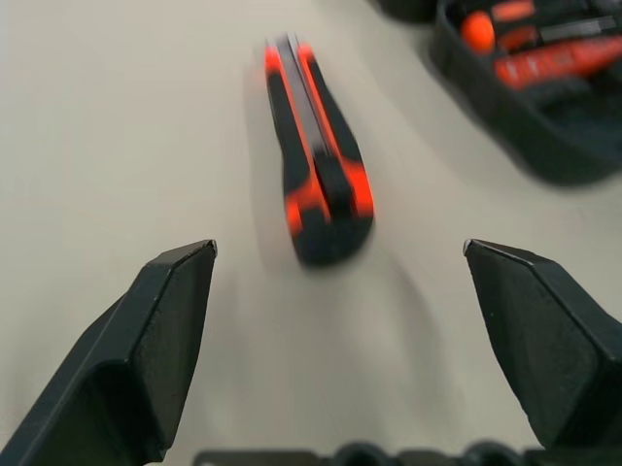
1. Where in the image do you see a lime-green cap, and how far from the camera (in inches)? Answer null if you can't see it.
null
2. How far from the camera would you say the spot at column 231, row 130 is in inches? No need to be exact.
~8 inches
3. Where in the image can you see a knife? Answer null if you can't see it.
column 316, row 160
